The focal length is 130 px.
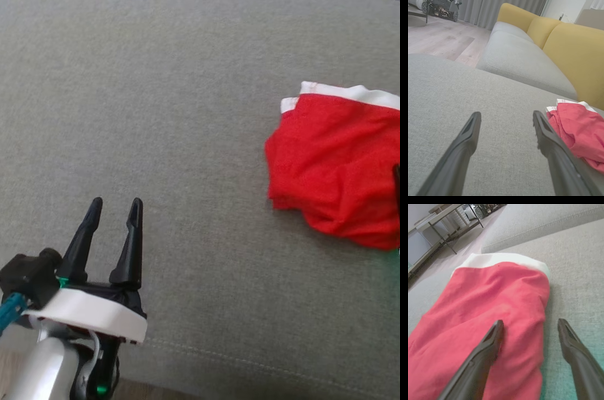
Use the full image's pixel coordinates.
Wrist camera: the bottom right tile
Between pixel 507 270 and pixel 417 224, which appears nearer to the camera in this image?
pixel 507 270

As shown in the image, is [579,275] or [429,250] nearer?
[579,275]

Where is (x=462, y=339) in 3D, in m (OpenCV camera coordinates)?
(-0.034, 0.029, 0.110)

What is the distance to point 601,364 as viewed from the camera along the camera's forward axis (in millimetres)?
78

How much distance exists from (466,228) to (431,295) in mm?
3152

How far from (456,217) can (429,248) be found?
114.5 cm

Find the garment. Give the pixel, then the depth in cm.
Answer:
(484, 302), 13.5 cm

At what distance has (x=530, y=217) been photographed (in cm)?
45.1

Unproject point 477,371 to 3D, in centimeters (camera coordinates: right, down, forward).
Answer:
(-1.4, 3.5, 6.8)

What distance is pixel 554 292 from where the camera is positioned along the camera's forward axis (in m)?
0.140

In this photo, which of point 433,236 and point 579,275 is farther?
point 433,236

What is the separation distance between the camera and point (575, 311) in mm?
112

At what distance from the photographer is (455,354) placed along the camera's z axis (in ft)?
0.335

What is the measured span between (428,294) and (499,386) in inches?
12.77

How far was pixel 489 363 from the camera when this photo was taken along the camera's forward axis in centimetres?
7.9

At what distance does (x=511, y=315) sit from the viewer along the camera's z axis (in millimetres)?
104

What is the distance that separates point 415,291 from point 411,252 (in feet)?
6.883

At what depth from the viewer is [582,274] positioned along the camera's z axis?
136mm
